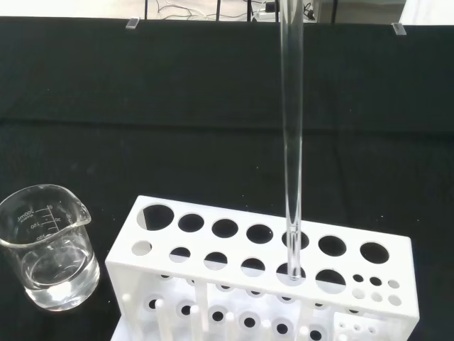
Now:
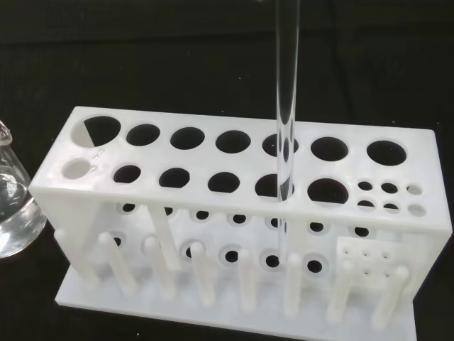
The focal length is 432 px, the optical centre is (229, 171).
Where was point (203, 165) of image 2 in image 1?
[237, 251]
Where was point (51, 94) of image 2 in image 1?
[101, 170]
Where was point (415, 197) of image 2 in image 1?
[394, 290]
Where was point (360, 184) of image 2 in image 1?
[354, 276]
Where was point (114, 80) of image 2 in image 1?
[154, 161]
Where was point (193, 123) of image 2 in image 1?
[229, 216]
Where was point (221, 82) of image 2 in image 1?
[242, 170]
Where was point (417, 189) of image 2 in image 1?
[395, 284]
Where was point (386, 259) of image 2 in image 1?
[372, 333]
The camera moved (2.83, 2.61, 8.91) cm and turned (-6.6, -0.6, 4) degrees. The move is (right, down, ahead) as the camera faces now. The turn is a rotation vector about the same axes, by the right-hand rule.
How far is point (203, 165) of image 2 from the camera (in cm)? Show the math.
Match in image 1: (237, 251)
Lens distortion: small
With the camera's turn undone = (237, 251) rotated by (6.6, 0.6, -4) degrees = (245, 200)
Shift in x = 245 − 203 = 42 px
Pixels from centre = 245 − 229 = 16 px
Depth = (focal length × move right − pixels from centre × move ahead) ÷ shift = (432 × 2.83 − 16 × 8.91) ÷ 42 = (1222.56 − 142.56) ÷ 42 = 1080 ÷ 42 = 25.7 cm
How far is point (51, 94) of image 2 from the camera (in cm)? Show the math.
Match in image 1: (101, 170)
Lens distortion: small
With the camera's turn undone = (101, 170) rotated by (6.6, 0.6, -4) degrees = (104, 129)
Shift in x = 104 − 51 = 53 px
Pixels from centre = 104 − 229 = -125 px
Depth = (focal length × move right − pixels from centre × move ahead) ÷ shift = (432 × 2.83 − (-125) × 8.91) ÷ 53 = (1222.56 − (-1113.75)) ÷ 53 = 2336.31 ÷ 53 = 44.1 cm
